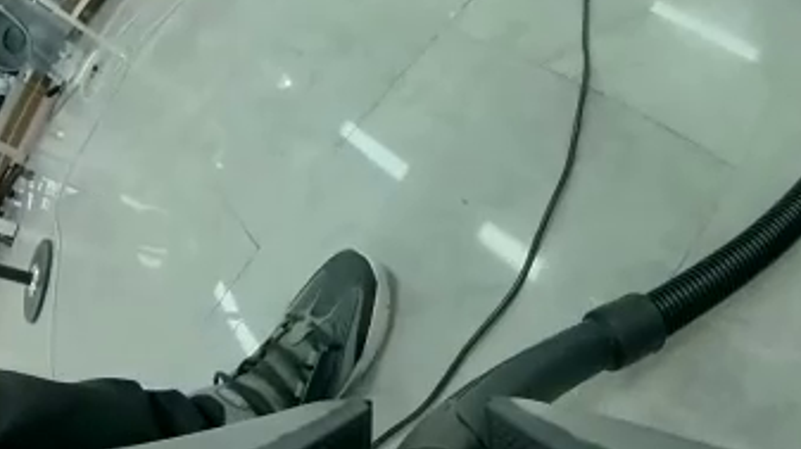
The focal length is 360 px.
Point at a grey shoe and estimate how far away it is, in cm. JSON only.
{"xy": [326, 343], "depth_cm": 31.3}
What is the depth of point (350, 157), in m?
0.459
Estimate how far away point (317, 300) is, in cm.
33.8
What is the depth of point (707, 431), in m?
0.237
